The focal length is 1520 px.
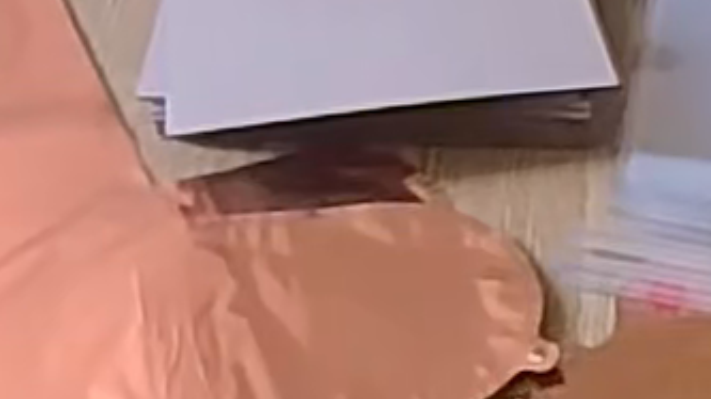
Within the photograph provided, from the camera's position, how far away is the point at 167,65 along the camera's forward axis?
678mm

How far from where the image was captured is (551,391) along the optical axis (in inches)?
22.27

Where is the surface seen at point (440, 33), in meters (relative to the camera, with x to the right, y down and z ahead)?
(0.039, -0.077, 0.699)

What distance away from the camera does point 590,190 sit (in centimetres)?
64.4

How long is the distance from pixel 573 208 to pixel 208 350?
0.543 ft

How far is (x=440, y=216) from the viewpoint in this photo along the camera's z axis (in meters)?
0.638

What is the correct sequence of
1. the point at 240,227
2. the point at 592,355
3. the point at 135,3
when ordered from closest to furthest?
the point at 592,355 → the point at 240,227 → the point at 135,3

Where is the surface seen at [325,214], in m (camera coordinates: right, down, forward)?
(-0.013, 0.006, 0.647)

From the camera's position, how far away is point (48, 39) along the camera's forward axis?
74.6cm

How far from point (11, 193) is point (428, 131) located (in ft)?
0.614

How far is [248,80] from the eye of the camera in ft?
2.223

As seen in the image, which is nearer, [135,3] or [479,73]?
[479,73]

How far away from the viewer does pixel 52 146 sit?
2.278 feet

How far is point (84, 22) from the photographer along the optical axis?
0.753 metres

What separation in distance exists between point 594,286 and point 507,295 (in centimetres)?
3.6

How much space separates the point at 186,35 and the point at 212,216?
0.307 feet

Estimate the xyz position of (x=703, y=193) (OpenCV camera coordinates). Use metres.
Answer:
(0.145, -0.003, 0.634)

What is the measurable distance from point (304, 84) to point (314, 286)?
0.359 ft

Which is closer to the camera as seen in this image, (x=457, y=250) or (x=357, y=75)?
(x=457, y=250)

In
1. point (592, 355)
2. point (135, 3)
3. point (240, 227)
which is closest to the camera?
point (592, 355)

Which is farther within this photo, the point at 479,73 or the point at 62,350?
the point at 479,73

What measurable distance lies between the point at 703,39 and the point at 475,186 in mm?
137

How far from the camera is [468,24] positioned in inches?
27.63
